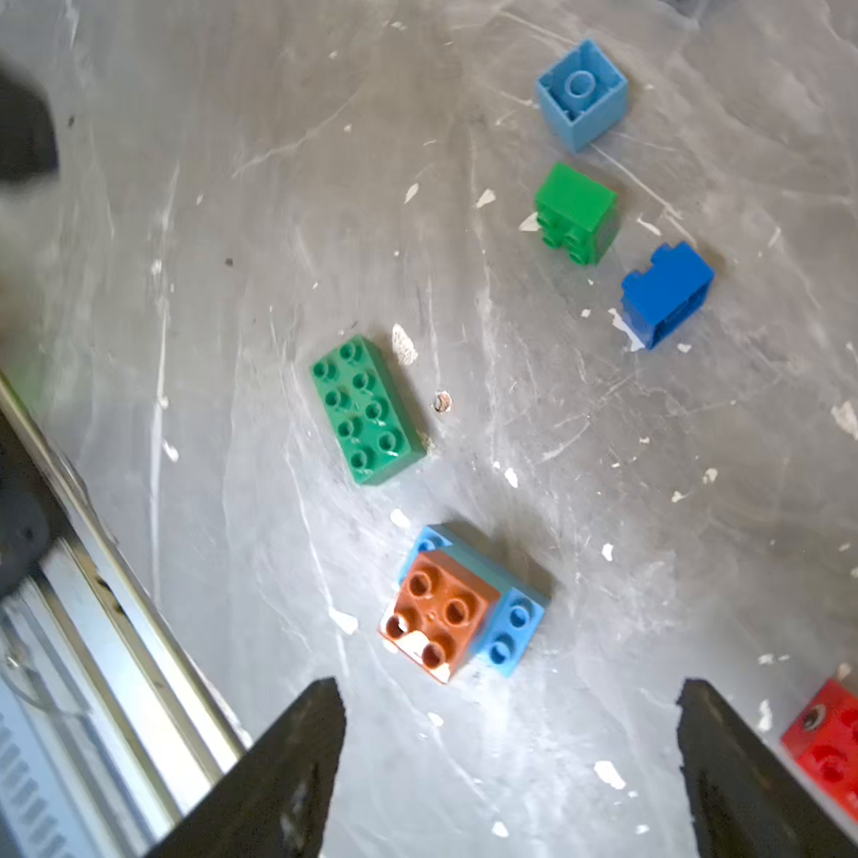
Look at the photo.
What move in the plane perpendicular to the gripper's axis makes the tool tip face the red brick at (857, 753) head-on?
Right 12.7 centimeters / down 8.6 centimeters
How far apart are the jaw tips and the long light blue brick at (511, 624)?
Approximately 10.9 centimeters
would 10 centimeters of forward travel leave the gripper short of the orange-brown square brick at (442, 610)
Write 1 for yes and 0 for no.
0
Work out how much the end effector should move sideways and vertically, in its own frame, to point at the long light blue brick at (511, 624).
Right 0.4 centimeters / down 6.9 centimeters
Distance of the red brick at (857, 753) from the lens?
Approximately 17.3 centimeters
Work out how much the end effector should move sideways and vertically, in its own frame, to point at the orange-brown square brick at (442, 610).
Left 2.3 centimeters / down 5.2 centimeters
